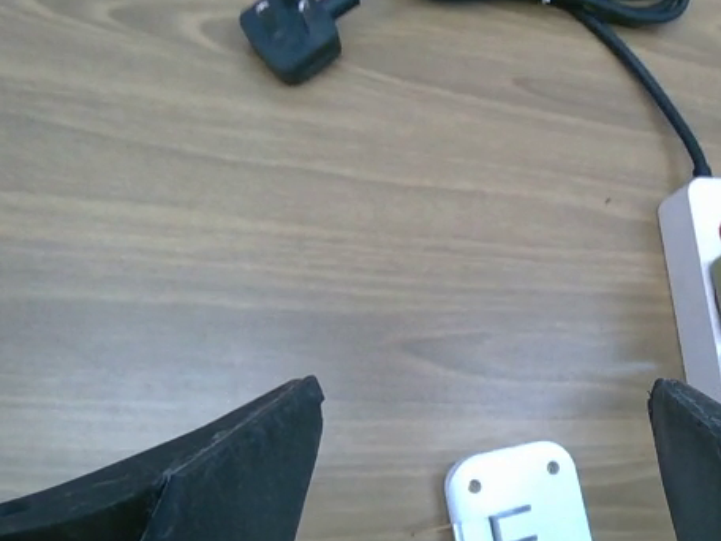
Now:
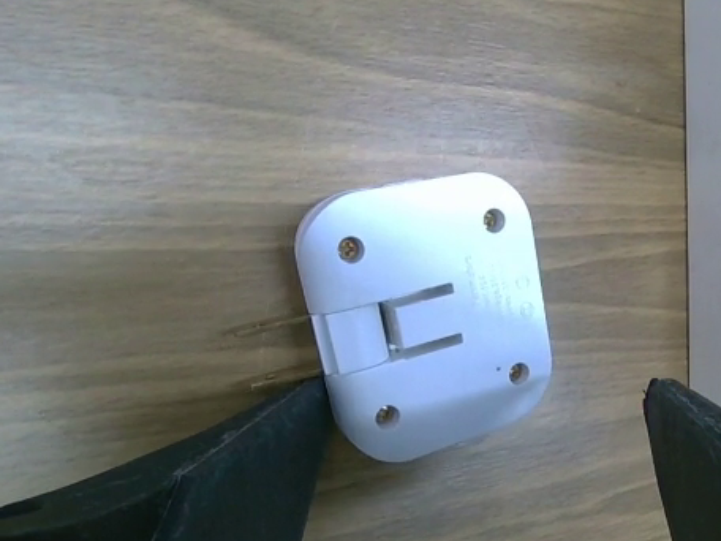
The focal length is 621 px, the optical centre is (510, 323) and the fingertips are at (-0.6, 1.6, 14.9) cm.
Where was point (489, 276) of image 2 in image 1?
[552, 500]
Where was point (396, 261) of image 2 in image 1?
[498, 492]
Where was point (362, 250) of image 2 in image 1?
[480, 487]
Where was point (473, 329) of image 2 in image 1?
[543, 533]
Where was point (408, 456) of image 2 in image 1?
out of view
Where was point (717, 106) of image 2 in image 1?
[702, 380]
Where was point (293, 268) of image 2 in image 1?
[444, 497]
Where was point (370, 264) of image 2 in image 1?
[484, 494]
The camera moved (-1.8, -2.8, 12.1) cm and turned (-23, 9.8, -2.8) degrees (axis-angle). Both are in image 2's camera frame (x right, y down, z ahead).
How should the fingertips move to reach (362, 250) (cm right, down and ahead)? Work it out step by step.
Match in image 1: (480, 487)
Lens distortion: too large to triangulate
Estimated depth ≈ 13.6 cm
Right of the camera = (x − centre x) × depth / focal length = (362 − 510) × 13.6 / 621 = -3.2 cm
Down from the camera = (y − centre y) × depth / focal length = (250 − 323) × 13.6 / 621 = -1.6 cm
From the fingertips = (right, down, depth) − fingertips = (-3.2, -1.6, 13.6) − (-0.6, 1.6, 14.9) = (-2.6, -3.2, -1.3) cm
Between the fingers? no
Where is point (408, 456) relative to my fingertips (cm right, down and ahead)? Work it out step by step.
Match in image 1: out of view, so can't triangulate
Estimated depth ≈ 14.9 cm
Right of the camera = (x − centre x) × depth / focal length = (408 − 510) × 14.9 / 621 = -2.4 cm
Down from the camera = (y − centre y) × depth / focal length = (456 − 323) × 14.9 / 621 = 3.2 cm
From the fingertips = (right, down, depth) − fingertips = (-2.4, 3.2, 14.9) − (-0.6, 1.6, 14.9) = (-1.8, 1.6, 0.0) cm
Between the fingers? yes
